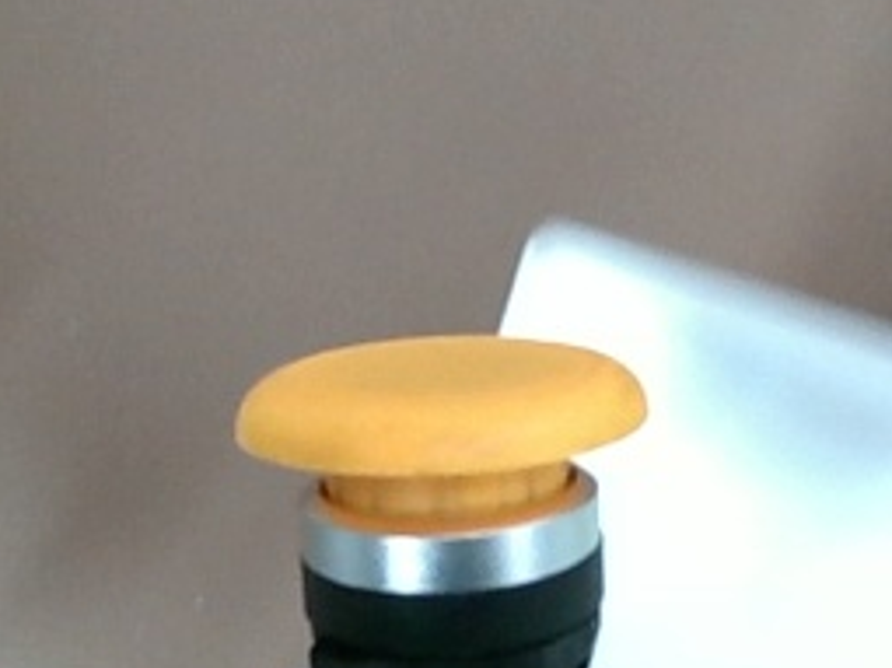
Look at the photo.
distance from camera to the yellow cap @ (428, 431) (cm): 12
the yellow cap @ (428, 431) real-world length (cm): 4
